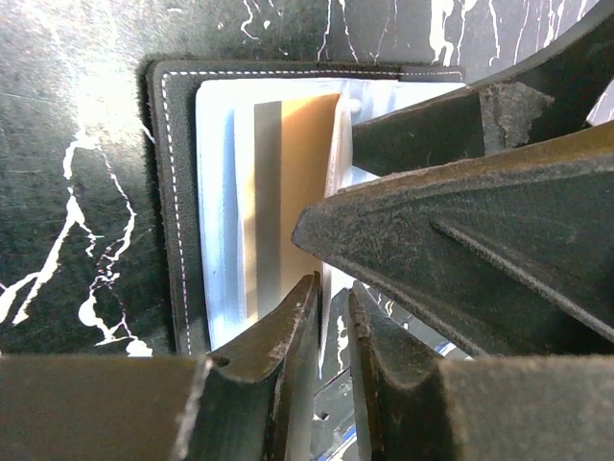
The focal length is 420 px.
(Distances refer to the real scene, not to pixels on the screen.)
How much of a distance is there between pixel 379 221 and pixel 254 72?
2.66 inches

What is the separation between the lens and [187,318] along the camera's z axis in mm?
148

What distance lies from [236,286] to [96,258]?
0.164 feet

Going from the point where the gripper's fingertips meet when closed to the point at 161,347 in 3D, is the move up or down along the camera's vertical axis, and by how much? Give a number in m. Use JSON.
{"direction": "down", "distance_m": 0.022}

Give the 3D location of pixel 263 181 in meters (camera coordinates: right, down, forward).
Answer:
(-0.015, -0.017, 0.147)

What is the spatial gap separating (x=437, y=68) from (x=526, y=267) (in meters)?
0.137

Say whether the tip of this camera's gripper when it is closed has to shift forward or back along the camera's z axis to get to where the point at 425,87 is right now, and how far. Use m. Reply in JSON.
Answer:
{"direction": "forward", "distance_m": 0.042}

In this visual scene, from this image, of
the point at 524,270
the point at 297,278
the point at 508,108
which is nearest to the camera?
the point at 524,270

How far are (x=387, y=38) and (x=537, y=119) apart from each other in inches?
2.63

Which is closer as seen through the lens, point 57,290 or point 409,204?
point 409,204

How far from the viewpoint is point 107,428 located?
0.031 m

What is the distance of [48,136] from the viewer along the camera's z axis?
104mm

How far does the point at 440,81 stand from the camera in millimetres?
199

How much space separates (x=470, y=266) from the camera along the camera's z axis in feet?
0.314

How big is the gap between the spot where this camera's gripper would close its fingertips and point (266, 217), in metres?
0.034

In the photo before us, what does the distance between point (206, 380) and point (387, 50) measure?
0.163 m

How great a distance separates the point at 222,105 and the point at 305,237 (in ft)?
0.166

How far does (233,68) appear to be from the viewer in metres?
0.126

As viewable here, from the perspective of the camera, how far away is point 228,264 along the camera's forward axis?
151mm

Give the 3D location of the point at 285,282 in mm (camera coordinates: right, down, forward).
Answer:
(-8, 22, 173)

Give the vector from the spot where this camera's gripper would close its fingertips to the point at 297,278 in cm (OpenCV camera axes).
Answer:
(-1.3, 0.1, 2.5)

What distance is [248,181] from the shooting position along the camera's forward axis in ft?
0.469

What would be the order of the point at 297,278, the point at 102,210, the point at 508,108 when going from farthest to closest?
the point at 297,278
the point at 508,108
the point at 102,210

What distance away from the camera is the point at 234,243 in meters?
0.149

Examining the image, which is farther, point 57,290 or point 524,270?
point 57,290

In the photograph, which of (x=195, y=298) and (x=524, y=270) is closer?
(x=524, y=270)

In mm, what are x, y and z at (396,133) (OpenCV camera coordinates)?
(34, -37, 155)
